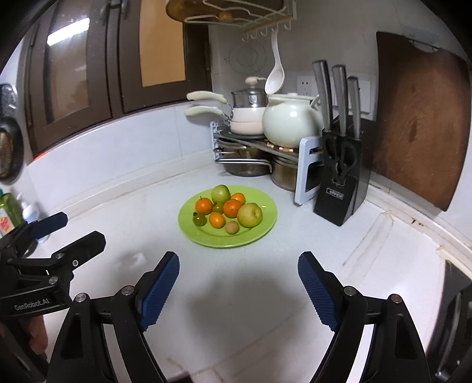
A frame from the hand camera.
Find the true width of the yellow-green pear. 5.2 cm.
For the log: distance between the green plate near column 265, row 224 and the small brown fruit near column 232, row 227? 7.0 cm.
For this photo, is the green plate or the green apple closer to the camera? The green plate.
